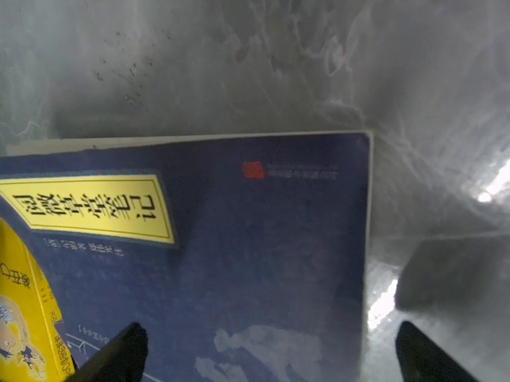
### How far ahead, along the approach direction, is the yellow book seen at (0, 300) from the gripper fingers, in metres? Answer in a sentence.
Along the tool axis, the yellow book seen at (0, 300) sits beyond the tool tip by 0.125 m.

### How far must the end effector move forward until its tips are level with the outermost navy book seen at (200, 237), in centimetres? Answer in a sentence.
The axial distance from the jaws to the outermost navy book seen at (200, 237) is 2.3 cm.

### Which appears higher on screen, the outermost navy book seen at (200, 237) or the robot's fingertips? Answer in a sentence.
The outermost navy book seen at (200, 237) is higher in the picture.

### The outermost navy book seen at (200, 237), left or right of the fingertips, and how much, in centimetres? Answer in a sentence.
Lining my fingers up with the outermost navy book seen at (200, 237) takes a sideways move of 2.6 cm to the left.

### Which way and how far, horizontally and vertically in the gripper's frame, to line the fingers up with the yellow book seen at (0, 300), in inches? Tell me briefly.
Go 10.6 in to the left and 4.8 in down.

